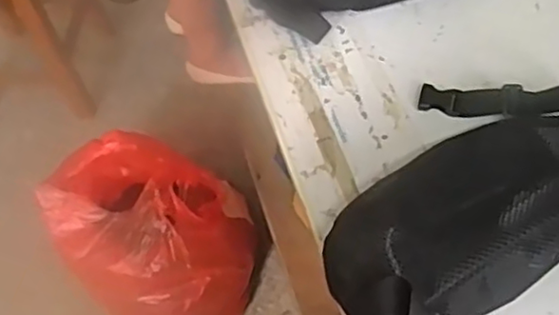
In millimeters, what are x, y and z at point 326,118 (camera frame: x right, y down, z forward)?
(46, -38, 632)

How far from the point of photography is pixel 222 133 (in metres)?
1.575

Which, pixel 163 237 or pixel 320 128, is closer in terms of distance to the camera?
pixel 320 128

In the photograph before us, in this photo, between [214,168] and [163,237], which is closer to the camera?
[163,237]

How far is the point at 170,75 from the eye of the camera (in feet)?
5.085

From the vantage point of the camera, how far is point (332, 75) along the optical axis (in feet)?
2.163

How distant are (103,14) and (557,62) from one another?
4.034 feet

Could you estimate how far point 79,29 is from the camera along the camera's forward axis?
163.4 cm

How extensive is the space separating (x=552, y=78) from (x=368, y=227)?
0.268 m

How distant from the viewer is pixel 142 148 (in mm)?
1204

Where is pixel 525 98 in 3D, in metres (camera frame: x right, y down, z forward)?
(0.231, -0.055, 0.609)

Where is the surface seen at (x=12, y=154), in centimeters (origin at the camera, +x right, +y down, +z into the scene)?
(-64.6, -0.7, 160.0)

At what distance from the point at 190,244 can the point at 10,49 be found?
856mm

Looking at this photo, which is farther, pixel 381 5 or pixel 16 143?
pixel 16 143

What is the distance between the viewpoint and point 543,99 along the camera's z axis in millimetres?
609

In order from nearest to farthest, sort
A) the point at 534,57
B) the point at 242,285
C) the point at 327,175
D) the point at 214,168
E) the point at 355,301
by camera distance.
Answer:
the point at 355,301 < the point at 327,175 < the point at 534,57 < the point at 242,285 < the point at 214,168

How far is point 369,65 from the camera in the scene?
2.180 ft

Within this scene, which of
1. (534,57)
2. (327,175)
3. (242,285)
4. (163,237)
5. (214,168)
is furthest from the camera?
(214,168)

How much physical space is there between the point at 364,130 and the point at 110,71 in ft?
3.658

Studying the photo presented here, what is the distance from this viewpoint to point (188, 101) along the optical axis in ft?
5.116

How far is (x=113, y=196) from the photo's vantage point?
134.1 centimetres

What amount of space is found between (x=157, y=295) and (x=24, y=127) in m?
0.706

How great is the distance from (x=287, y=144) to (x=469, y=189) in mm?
177
